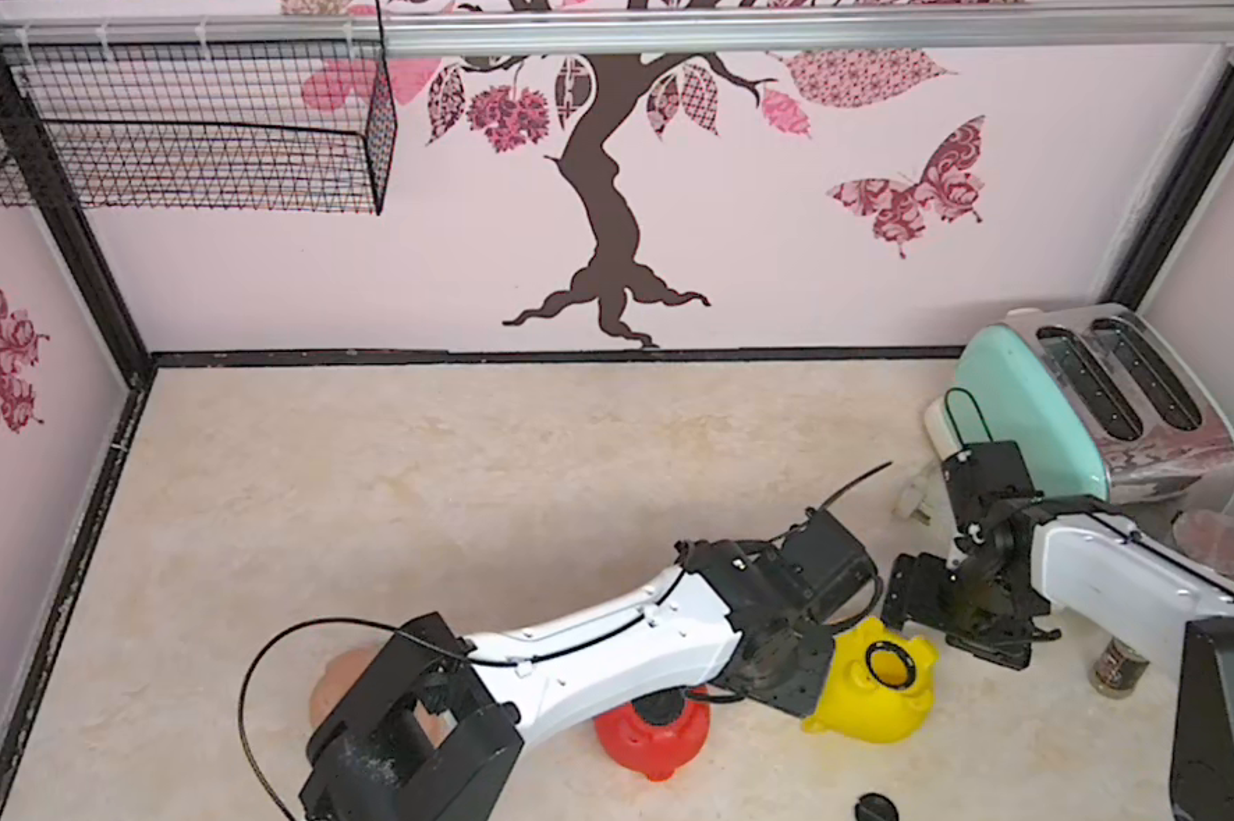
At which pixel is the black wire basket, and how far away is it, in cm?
(74, 105), 96.7 cm
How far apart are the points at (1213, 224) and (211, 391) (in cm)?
114.8
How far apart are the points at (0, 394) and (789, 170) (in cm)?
84.5
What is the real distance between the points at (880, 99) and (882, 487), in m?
0.409
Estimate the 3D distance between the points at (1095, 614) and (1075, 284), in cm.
72.6
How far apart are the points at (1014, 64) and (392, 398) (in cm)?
76.2
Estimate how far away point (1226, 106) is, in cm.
99.9
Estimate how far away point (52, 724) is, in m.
0.934
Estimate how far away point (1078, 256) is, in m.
1.216
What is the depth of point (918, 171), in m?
1.113
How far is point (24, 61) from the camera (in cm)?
93.3
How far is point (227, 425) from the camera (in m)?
1.174
